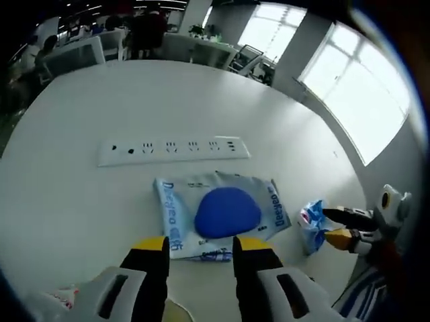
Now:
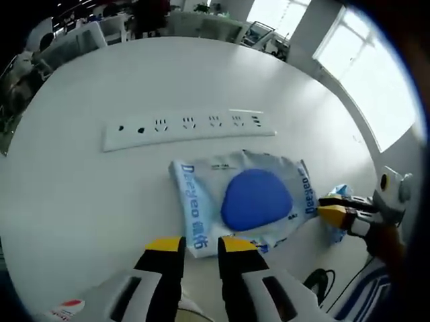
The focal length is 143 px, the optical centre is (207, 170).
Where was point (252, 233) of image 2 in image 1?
[223, 241]
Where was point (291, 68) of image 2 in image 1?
[275, 92]
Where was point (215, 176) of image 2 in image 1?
[191, 192]
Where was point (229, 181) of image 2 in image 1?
[203, 196]
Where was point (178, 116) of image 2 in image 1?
[162, 140]
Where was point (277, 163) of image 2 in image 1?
[247, 182]
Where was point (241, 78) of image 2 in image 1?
[222, 106]
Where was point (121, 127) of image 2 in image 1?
[114, 147]
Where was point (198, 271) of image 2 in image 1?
[174, 274]
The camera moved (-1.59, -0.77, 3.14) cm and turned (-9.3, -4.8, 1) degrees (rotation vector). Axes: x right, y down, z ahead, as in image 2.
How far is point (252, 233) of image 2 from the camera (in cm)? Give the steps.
Same point in image 1: (223, 241)
Lens distortion: too large to triangulate
Estimated depth ~ 14.8 cm
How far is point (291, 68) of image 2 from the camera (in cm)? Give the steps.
Same point in image 1: (275, 92)
Lens distortion: too large to triangulate
Estimated depth ~ 42.0 cm
